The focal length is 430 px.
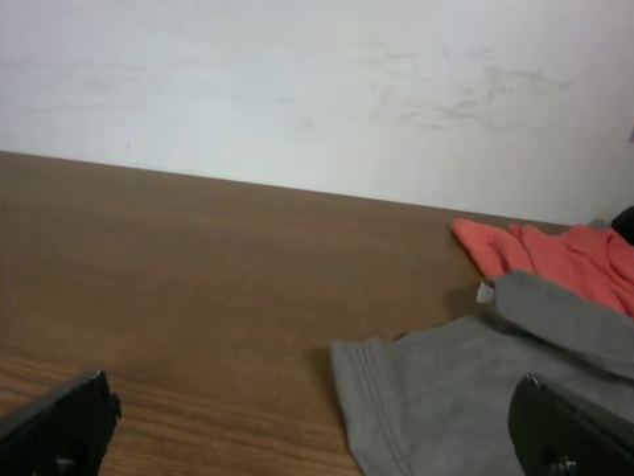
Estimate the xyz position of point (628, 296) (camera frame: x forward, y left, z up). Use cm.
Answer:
(40.8, -29.6, -5.6)

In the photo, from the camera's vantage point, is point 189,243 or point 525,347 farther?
point 189,243

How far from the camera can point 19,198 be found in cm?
53.3

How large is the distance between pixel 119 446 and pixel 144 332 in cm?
10.4

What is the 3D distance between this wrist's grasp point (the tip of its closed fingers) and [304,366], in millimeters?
249

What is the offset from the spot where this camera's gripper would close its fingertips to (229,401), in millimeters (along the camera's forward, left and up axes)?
(205, 60, -80)

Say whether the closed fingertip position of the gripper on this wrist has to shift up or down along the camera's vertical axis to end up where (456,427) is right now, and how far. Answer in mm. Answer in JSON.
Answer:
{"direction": "down", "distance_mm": 97}

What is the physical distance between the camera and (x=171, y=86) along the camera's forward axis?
585 mm

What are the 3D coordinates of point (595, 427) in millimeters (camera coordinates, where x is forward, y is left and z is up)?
(69, -45, -31)

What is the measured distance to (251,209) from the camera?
1.848 ft

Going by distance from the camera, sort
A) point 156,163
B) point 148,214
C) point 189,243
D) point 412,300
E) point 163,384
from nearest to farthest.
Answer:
1. point 163,384
2. point 412,300
3. point 189,243
4. point 148,214
5. point 156,163

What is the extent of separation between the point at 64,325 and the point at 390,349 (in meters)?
0.27

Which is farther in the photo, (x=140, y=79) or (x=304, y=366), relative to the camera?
(x=140, y=79)

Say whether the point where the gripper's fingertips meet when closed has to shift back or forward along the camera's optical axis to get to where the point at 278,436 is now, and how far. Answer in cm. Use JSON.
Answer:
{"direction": "forward", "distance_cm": 18.4}

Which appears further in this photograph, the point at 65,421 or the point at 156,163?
the point at 156,163

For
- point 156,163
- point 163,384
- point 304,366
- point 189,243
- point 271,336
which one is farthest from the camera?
point 156,163

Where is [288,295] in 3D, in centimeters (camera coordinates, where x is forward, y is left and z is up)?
(41.3, 2.7, -5.5)

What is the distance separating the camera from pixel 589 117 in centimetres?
54.5

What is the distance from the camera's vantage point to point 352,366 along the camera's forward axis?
13.15 inches

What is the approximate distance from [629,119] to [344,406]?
519 mm

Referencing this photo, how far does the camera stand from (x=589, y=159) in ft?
1.87

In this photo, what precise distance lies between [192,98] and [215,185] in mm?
124

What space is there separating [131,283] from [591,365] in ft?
1.32

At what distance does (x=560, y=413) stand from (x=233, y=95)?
0.57 meters

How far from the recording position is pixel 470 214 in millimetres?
613

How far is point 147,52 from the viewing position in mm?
567

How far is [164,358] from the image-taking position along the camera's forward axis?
328mm
